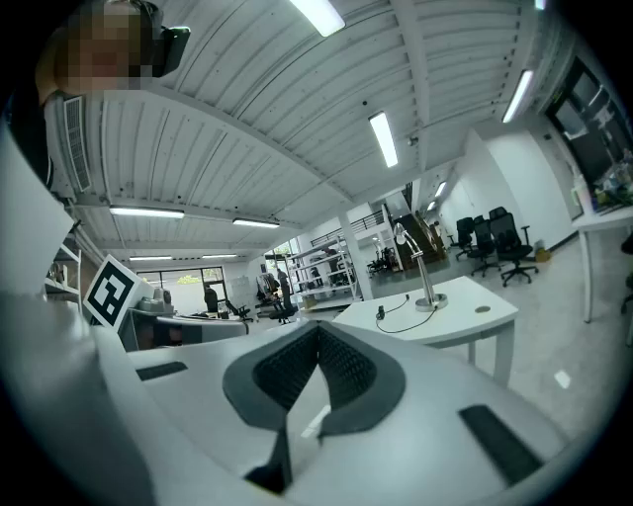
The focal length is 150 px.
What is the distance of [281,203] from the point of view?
3.287 m

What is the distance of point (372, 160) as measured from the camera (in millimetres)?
2540

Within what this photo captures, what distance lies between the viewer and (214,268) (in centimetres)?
463.1

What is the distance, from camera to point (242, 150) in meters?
1.679

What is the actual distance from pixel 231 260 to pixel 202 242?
50.69 inches

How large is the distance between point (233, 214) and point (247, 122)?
212.0 cm

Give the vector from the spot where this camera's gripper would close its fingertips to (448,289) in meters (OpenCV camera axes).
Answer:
(0.706, 0.156, 0.528)

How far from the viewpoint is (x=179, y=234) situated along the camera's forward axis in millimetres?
2985

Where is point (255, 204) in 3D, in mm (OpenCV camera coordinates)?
(-1340, -995, 3018)

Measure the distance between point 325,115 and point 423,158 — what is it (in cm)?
230.7

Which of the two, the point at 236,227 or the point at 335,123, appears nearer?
the point at 335,123

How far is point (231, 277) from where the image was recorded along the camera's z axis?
475.2cm

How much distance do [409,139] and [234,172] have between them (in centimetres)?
271.5

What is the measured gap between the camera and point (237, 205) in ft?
9.330

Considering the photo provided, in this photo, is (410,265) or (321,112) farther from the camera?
(410,265)

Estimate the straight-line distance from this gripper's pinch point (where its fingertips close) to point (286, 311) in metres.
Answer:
3.393

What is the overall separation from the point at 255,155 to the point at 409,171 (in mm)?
3416

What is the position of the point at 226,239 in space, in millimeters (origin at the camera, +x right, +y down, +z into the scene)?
(-2826, -323, 4236)

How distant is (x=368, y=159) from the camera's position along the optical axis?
2.499 m

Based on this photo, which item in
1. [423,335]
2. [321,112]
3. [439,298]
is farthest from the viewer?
[321,112]

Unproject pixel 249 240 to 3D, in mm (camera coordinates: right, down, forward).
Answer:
(-2320, -320, 4835)

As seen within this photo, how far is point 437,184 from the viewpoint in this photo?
12.589ft

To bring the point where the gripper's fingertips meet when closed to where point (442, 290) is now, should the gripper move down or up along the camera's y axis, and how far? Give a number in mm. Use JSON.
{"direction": "down", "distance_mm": 166}

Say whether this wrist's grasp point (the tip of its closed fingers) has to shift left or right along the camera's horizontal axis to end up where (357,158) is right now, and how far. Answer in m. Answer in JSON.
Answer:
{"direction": "right", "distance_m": 0.733}

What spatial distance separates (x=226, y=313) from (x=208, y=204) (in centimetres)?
206.4

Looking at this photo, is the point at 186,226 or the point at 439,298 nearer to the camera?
the point at 439,298

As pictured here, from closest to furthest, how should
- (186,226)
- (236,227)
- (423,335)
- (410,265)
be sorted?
(423,335), (186,226), (236,227), (410,265)
